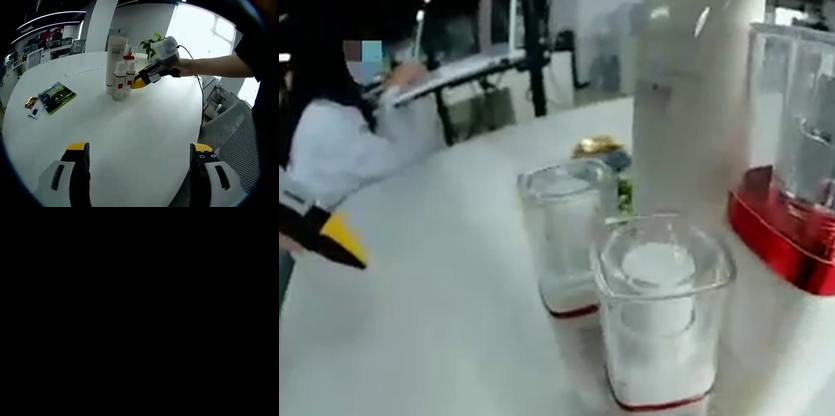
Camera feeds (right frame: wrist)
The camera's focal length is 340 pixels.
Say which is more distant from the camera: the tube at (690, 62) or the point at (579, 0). I'd go with the point at (579, 0).
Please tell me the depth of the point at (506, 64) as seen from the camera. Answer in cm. 64.0 cm from the camera.
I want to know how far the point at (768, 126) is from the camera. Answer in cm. Around 6.6 cm.
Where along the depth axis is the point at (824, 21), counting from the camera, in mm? Around 3065 mm.
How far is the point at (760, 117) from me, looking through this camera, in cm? It's about 6.8 cm away.
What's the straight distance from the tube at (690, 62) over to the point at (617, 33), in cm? ~419.4 cm
